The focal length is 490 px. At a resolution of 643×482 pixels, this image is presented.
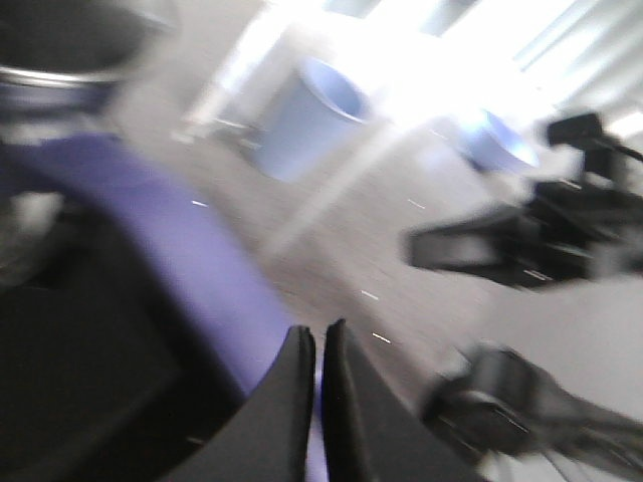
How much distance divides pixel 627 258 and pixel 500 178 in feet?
2.513

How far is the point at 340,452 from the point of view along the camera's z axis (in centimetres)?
7.4

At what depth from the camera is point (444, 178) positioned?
2.695 feet

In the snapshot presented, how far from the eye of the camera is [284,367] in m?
0.089

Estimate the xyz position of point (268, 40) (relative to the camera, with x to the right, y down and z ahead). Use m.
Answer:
(-0.074, -0.251, 0.693)

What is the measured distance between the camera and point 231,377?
0.471ft

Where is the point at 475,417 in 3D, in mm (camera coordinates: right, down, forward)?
(136, 174, 443)

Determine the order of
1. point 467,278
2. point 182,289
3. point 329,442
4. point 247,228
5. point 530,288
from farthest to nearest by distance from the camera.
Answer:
point 467,278
point 247,228
point 530,288
point 182,289
point 329,442

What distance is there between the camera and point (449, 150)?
0.929m

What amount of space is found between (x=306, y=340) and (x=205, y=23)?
1.964 feet

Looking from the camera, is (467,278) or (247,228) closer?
(247,228)

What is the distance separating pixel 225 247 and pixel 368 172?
1.636ft

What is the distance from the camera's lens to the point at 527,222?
0.316m

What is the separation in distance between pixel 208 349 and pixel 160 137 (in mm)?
331

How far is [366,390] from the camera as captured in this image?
3.10 inches

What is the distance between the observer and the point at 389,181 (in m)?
0.679

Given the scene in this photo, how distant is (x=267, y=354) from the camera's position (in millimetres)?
152

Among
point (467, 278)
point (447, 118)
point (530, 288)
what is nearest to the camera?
point (530, 288)

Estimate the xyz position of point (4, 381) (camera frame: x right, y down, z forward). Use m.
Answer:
(-0.156, 0.079, 0.246)

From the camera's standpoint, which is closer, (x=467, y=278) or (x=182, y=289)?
(x=182, y=289)

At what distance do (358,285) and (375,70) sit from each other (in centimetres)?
56.2

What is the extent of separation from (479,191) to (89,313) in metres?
0.745

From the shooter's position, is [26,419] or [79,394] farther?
[79,394]
